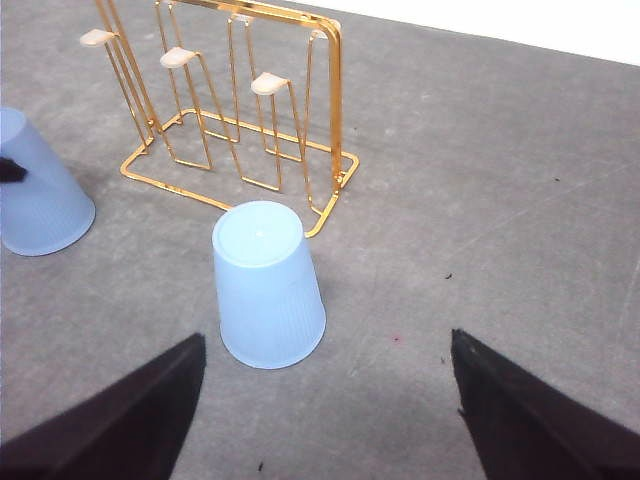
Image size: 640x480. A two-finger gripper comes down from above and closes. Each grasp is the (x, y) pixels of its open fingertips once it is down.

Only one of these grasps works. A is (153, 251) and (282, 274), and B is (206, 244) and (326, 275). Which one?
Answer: B

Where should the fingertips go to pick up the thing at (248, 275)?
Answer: [[198, 284], [327, 259]]

